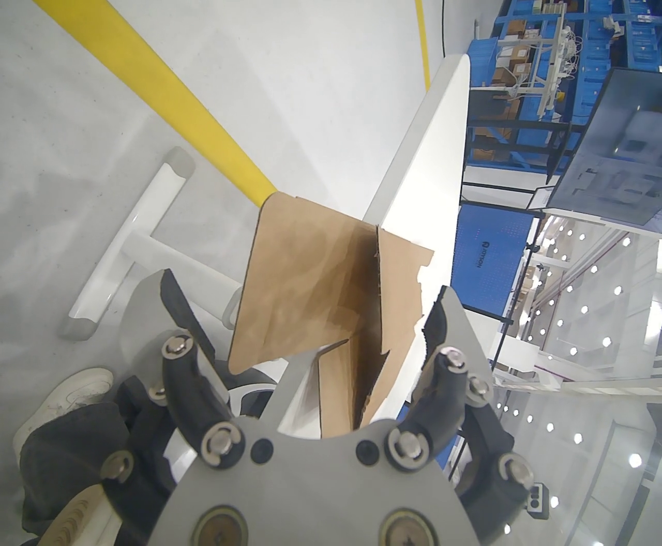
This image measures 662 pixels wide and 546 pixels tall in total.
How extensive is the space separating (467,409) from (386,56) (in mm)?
1611

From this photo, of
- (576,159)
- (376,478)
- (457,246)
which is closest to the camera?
(376,478)

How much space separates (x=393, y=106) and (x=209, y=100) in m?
1.176

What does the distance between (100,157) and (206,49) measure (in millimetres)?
362

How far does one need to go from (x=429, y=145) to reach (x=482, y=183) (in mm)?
3607

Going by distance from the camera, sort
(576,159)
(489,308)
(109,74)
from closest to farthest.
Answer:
(109,74) < (576,159) < (489,308)

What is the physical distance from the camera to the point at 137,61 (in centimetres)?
46.4

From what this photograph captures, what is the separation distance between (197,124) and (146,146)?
142mm

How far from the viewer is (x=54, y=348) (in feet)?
1.637

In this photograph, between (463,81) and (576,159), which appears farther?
(576,159)

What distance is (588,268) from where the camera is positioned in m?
4.301

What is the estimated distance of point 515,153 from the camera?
7.846ft

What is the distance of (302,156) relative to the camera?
3.076 ft

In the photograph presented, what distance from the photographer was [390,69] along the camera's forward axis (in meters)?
1.230

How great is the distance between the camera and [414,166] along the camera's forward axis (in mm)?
175

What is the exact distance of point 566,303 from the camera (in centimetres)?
462.2

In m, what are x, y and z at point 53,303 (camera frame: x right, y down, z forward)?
(-0.545, 0.052, 0.476)

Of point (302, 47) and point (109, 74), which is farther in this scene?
point (302, 47)

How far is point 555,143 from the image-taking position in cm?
191.8

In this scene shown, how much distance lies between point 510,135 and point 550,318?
14.632 feet

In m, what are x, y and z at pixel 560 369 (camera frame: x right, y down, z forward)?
(4.262, 1.595, 4.027)

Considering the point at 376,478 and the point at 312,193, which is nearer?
the point at 376,478

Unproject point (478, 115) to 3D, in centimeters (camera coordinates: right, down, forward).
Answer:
(143.7, -144.7, 209.4)
